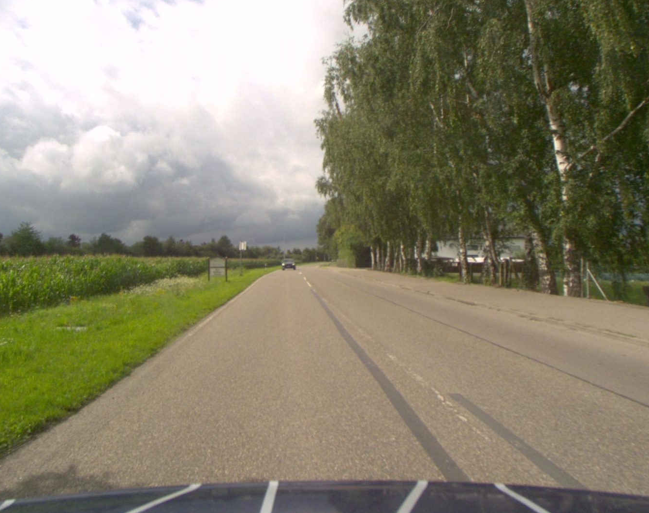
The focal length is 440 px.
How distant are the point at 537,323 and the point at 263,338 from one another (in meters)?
5.84

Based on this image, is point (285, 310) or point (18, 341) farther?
point (285, 310)

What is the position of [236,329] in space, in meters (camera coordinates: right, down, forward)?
(-2.12, 1.71, 10.14)

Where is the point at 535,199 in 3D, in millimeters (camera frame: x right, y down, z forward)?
(6044, -1673, 13782)

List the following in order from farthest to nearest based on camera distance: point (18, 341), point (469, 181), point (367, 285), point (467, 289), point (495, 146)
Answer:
1. point (367, 285)
2. point (467, 289)
3. point (469, 181)
4. point (495, 146)
5. point (18, 341)

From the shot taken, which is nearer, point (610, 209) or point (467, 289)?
point (610, 209)

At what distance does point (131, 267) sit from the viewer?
2272 centimetres

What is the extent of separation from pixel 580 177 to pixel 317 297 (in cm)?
934

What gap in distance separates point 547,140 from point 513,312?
20.0 feet

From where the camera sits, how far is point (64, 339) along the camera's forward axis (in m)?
7.95

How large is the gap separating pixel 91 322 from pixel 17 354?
3.99 m

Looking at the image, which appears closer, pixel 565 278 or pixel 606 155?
pixel 606 155

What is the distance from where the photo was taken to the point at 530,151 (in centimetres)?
1417

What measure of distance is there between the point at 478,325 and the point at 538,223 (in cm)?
555

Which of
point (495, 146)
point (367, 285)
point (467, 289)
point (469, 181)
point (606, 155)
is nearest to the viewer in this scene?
point (606, 155)

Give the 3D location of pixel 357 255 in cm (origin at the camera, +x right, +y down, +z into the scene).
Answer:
(326, -9, 5060)

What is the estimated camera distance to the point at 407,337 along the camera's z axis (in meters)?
9.15

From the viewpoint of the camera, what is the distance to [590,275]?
42.1 ft

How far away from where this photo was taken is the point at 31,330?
9147mm

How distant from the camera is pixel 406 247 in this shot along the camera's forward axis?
30.9 meters

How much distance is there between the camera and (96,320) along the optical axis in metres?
10.7

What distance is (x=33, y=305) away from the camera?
1398 cm

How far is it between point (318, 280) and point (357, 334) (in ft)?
61.9
